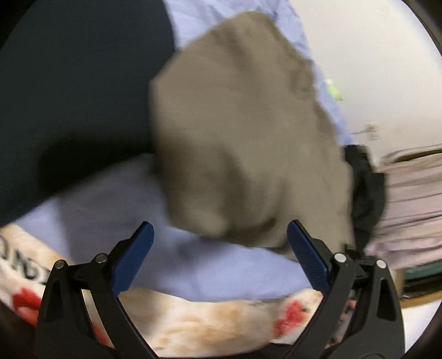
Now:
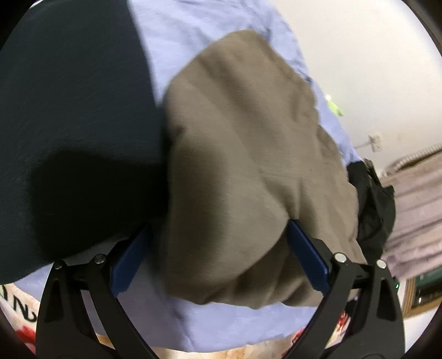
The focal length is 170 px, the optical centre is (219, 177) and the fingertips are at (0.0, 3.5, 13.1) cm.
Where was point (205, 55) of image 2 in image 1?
[219, 29]
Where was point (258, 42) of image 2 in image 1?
[265, 23]
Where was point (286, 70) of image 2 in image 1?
[290, 49]
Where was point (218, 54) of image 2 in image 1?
[231, 29]
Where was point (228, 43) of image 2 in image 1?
[237, 21]
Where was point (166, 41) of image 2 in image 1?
[185, 15]
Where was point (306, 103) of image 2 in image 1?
[305, 80]
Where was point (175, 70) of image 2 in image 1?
[192, 39]
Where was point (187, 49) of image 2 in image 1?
[202, 23]
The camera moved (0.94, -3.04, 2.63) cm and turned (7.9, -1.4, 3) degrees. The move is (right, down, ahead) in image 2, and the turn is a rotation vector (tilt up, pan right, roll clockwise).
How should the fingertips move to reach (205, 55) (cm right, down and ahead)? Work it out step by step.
Same point in image 1: (219, 29)
Lens distortion: significant, but it mostly cancels in the depth
Corrected for the turn = (219, 29) rotated by (-7.9, 1.4, -3) degrees = (217, 66)
Disparity in x = 217 - 205 = 12 px
Pixels from centre = 217 - 219 = -2 px
Depth = (focal length * move right - pixels from centre * move ahead) / disparity = (170 * 0.94 - (-2) * 2.63) / 12 = (159.8 - (-5.26)) / 12 = 165.06 / 12 = 13.8 cm
Right of the camera ≈ -1.4 cm
Down from the camera ≈ -12.3 cm
Offset = (right, down, depth) - fingertips = (-1.4, -12.3, 13.8) - (0.0, 3.5, 13.1) = (-1.4, -15.8, 0.7) cm
Would the fingertips close on that exact spot? no
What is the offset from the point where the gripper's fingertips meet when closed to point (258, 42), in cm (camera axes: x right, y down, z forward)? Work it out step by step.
Same point in image 1: (265, 23)
Lens distortion: too large to triangulate
Depth ≈ 19.8 cm
Right of the camera ≈ 6.2 cm
Down from the camera ≈ -21.2 cm
Offset = (right, down, depth) - fingertips = (6.2, -21.2, 19.8) - (0.0, 3.5, 13.1) = (6.2, -24.7, 6.7) cm
Would the fingertips close on that exact spot? no
